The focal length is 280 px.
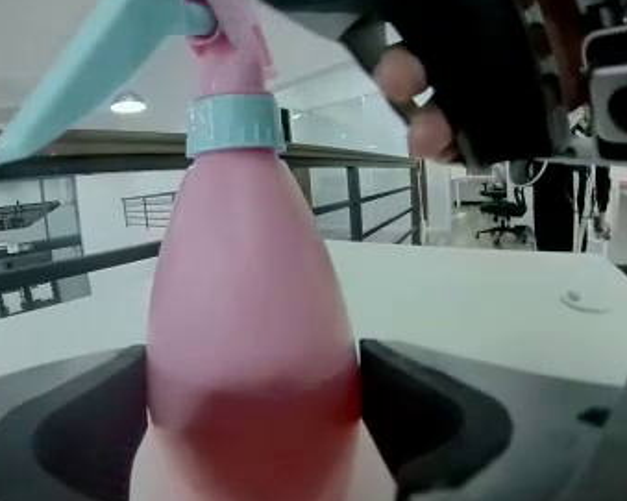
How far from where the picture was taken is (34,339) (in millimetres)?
207

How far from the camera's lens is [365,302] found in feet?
1.079

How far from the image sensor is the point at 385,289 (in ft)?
1.181

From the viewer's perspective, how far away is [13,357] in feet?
0.558

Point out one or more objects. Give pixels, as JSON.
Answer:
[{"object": "pink spray bottle", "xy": [248, 296]}]

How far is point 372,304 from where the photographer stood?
12.71 inches
